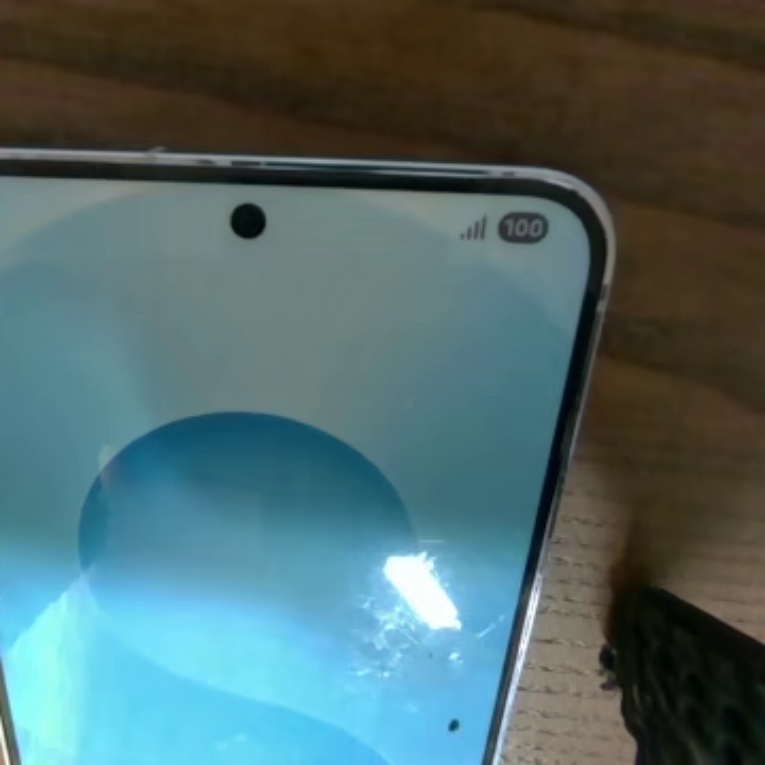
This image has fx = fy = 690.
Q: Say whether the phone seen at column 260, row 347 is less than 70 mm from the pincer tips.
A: Yes
